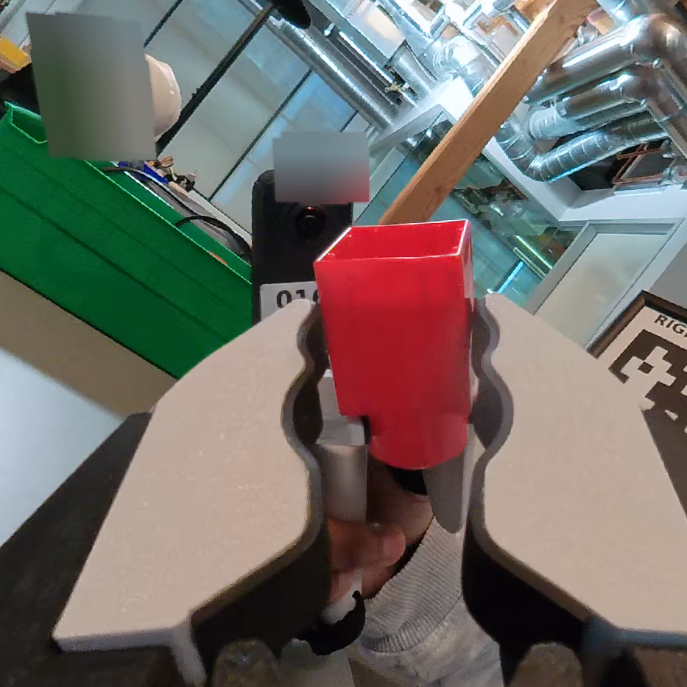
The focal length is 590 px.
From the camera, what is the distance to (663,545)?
0.220 ft

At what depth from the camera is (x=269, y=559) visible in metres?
0.071

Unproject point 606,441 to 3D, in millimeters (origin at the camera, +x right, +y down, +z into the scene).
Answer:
(39, 14, 82)

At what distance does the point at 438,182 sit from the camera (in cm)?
297.8

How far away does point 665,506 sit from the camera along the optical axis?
0.235 feet

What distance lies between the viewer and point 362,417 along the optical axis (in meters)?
0.143

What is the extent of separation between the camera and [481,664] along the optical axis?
1.084ft

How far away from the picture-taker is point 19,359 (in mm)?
357

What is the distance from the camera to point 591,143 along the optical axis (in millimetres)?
3604

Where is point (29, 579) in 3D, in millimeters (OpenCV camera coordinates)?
(-35, 27, 73)

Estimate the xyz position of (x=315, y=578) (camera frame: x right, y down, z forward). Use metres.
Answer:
(-0.003, 0.029, 0.074)

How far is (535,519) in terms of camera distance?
2.84 inches
